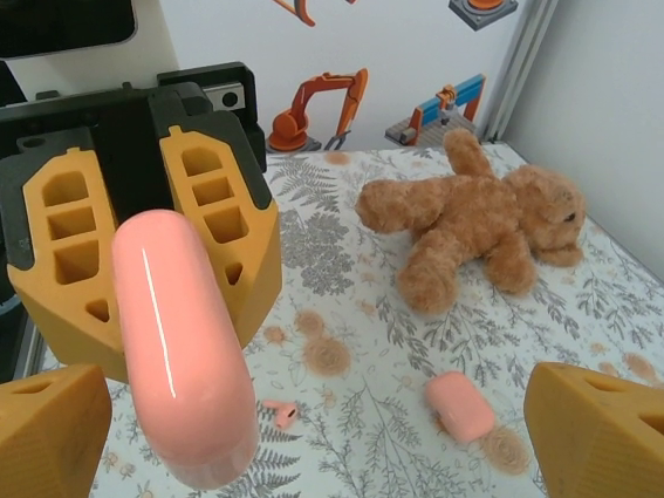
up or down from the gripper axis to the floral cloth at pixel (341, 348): down
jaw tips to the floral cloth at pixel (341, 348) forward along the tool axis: 28 cm
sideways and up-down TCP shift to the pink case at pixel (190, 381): left: 2 cm / up: 1 cm
